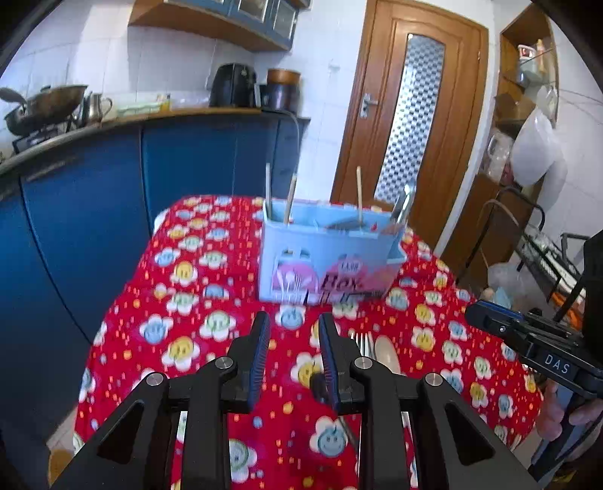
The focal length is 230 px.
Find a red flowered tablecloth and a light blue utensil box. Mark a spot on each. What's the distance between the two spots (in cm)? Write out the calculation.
Red flowered tablecloth: at (189, 301), depth ≈ 26.2 cm
Light blue utensil box: at (327, 259), depth ≈ 25.7 cm
Offset across the image ≈ 17.4 cm
Depth offset = 26.2 - 25.7 = 0.5 cm
Total distance = √(offset across the image² + depth offset²) = √(17.4² + 0.5²) = 17.4 cm
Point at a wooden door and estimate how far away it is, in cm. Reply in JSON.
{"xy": [413, 124], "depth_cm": 118.9}
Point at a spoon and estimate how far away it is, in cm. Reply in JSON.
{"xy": [386, 354], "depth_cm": 22.9}
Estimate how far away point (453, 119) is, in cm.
104.1
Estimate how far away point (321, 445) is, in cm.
15.2
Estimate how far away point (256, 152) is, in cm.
109.2
